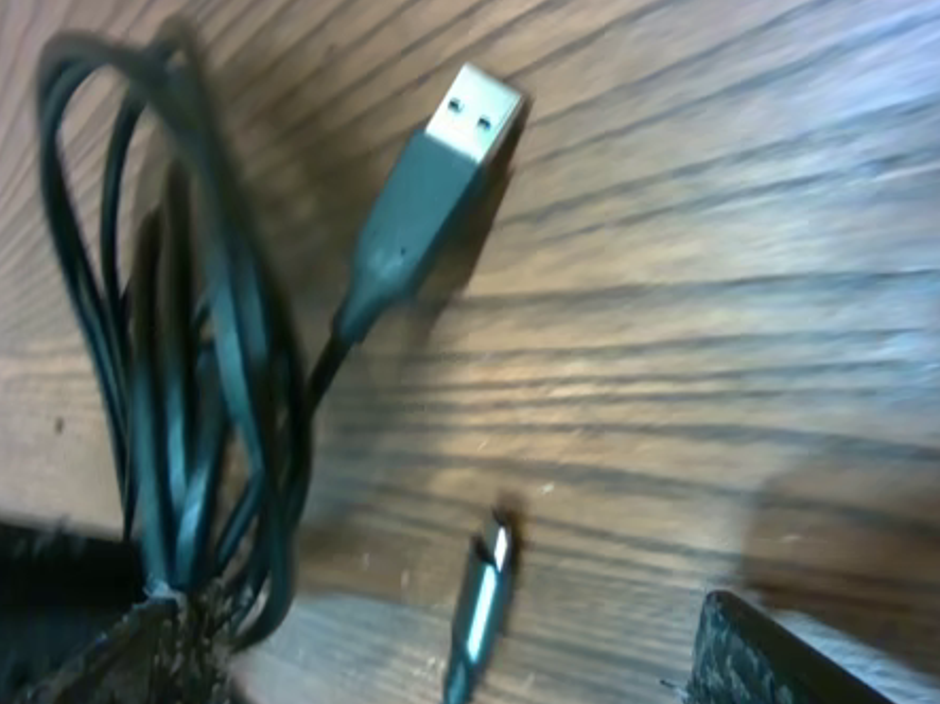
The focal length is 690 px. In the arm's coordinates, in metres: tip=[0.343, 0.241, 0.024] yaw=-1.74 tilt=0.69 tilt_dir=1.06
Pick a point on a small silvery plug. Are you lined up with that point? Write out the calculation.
Small silvery plug: at (480, 588)
Going straight down, the gripper lands at: (584, 537)
Gap right in the picture ≈ -0.022 m
Gap up in the picture ≈ -0.017 m
Picture right, in the arm's axes = (cos(yaw), sin(yaw)) = (cos(-1.74), sin(-1.74)) = (-0.168, -0.986)
Picture up, in the arm's axes = (-sin(yaw), cos(yaw)) = (0.986, -0.168)
Move = gap right × picture right + gap up × picture up = -0.022 × (-0.168, -0.986) + (-0.017) × (0.986, -0.168) = (-0.013, 0.025) m
New position = tip + move = (0.343, 0.241) + (-0.013, 0.025) = (0.330, 0.266) m
Length of the move = √((-0.013)² + 0.025²) = 0.028 m
Lined up (within 0.02 m)? 0.028 ≥ 0.02, so no
